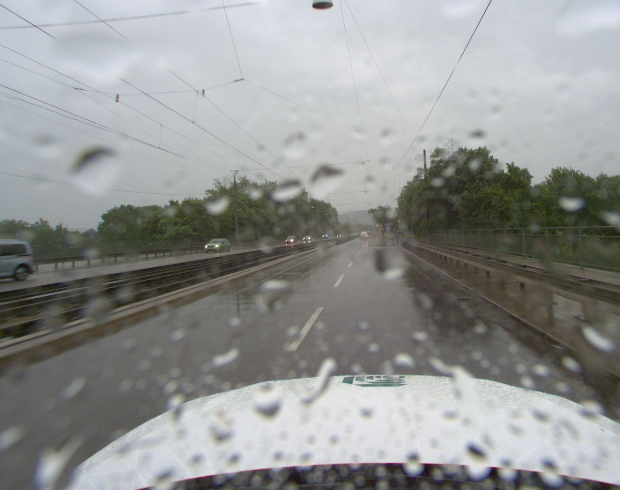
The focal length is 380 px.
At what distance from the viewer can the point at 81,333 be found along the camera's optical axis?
6.72 metres

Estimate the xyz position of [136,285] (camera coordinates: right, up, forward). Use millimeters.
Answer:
(-5042, -1155, 12507)

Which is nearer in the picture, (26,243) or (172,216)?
(26,243)

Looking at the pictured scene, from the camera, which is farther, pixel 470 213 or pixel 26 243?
pixel 470 213

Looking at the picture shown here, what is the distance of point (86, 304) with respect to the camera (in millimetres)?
9776

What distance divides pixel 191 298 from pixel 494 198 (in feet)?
106

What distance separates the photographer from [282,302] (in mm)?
8607

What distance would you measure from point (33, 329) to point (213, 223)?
2246 inches

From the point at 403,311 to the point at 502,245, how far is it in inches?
564

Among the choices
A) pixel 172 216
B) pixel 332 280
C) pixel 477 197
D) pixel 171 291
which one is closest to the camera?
pixel 171 291

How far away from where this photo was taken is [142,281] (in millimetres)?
13026

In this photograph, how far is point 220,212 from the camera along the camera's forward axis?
223 ft

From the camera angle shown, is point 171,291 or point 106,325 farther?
point 171,291

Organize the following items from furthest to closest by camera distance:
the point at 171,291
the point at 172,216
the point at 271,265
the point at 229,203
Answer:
the point at 229,203 → the point at 172,216 → the point at 271,265 → the point at 171,291

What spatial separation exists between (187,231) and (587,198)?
6086 cm

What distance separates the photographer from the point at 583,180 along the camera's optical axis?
2185 inches

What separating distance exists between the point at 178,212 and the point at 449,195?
136 ft

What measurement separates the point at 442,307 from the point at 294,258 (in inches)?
624

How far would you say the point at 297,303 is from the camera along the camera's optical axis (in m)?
8.37

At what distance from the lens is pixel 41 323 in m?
7.22

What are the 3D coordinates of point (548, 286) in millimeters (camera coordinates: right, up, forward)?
(4097, -709, 6065)

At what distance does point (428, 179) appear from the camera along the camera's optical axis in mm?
40316

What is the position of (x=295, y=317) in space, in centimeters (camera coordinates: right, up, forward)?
(-21, -128, 707)
